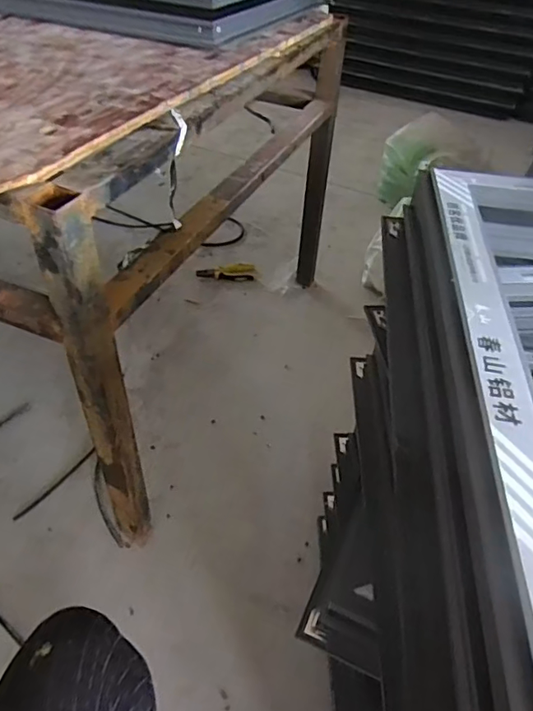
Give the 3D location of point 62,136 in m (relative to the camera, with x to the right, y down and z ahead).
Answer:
(-0.236, -0.253, 0.611)

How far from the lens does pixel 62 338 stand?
0.690 metres

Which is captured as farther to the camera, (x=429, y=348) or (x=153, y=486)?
(x=153, y=486)

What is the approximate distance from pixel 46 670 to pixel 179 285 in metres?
1.271

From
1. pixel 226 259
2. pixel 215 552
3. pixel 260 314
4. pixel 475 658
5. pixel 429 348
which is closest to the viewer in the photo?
pixel 475 658

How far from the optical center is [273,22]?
1.010 metres

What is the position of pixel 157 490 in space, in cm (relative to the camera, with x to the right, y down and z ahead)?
(-23.4, 28.8, 113.6)

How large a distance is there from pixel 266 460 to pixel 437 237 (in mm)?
845

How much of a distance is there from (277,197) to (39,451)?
4.250 feet

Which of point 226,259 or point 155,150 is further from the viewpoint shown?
point 226,259

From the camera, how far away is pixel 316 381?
54.36 inches

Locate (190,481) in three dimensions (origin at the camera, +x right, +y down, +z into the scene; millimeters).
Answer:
(-166, 276, 1157)

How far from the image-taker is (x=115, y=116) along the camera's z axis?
664mm

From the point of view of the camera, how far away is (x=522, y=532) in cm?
24.1

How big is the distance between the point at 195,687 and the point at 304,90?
129.1cm

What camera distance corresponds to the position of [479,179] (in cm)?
50.0

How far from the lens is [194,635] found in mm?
921

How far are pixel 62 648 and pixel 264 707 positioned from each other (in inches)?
19.51

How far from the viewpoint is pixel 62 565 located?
1011mm

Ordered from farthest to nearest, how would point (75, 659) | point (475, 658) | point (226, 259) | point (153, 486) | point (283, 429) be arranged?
point (226, 259) → point (283, 429) → point (153, 486) → point (75, 659) → point (475, 658)

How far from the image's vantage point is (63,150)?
23.24 inches

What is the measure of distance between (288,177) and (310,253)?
1.872 feet
